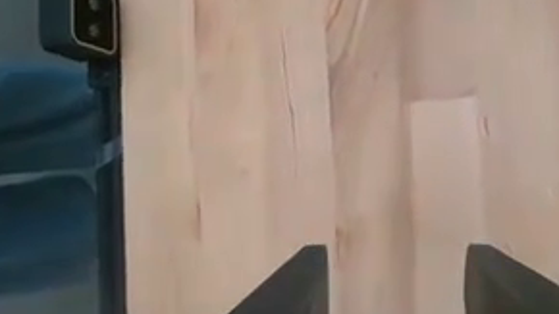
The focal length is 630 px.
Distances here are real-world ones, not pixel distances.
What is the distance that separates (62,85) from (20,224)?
8.77 inches

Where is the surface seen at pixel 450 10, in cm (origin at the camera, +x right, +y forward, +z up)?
(10.8, 38.8, 9.3)

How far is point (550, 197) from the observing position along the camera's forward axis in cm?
36.1

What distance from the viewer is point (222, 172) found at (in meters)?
0.430

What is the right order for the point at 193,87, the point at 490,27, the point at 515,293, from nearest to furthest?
the point at 515,293 < the point at 490,27 < the point at 193,87

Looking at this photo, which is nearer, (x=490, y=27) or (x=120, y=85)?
(x=490, y=27)

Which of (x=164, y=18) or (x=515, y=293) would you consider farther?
(x=164, y=18)

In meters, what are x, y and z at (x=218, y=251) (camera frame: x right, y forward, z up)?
(-0.039, 0.427, -0.063)

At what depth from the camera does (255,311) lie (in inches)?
3.13

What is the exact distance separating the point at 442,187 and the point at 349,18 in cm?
12.6

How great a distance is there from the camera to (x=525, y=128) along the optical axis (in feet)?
1.209

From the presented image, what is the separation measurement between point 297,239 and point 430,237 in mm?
86

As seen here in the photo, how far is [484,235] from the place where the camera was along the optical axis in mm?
372

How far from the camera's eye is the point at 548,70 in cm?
36.6

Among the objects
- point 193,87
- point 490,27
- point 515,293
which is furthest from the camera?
point 193,87

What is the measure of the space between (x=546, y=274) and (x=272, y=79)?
21.3cm

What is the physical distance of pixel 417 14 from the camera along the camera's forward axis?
39.4cm

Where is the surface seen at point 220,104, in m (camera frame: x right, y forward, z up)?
(-0.038, 0.433, 0.035)

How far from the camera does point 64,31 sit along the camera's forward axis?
41.3 cm

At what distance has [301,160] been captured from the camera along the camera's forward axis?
41.3 centimetres

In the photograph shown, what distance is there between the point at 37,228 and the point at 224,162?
2.296ft

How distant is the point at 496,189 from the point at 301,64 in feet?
0.490

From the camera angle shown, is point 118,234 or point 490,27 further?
point 118,234
